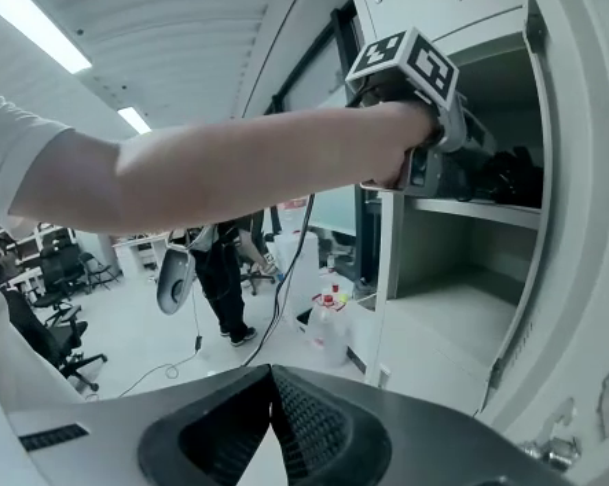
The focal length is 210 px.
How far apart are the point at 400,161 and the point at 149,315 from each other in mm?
2856

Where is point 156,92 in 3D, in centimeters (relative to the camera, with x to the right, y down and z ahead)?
(-194.3, -217.1, 214.4)

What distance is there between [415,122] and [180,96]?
3.66 metres

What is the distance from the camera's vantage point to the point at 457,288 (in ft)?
1.50

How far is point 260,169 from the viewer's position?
177mm

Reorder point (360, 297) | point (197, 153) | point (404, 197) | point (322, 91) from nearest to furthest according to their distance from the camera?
point (197, 153), point (404, 197), point (360, 297), point (322, 91)

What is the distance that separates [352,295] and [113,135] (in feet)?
14.78

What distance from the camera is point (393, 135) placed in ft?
0.59

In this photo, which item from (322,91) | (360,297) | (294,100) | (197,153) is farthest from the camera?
(294,100)

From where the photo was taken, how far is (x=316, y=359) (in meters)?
1.42

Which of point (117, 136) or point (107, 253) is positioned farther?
point (107, 253)

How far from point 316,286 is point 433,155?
5.298 ft

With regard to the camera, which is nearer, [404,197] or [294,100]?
[404,197]

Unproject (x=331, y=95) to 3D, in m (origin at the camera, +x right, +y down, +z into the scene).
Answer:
(0.275, -1.335, 1.716)

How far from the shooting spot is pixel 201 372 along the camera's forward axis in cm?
126.6

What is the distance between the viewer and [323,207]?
87.41 inches

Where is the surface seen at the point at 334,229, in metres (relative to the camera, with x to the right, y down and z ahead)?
(0.301, -0.131, 2.079)

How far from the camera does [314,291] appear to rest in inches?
68.57

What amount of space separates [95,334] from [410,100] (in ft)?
10.31

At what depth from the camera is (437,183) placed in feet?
0.70

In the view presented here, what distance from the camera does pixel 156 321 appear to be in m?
1.89

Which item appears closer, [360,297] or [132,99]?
[360,297]

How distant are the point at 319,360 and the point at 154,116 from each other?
4275 millimetres
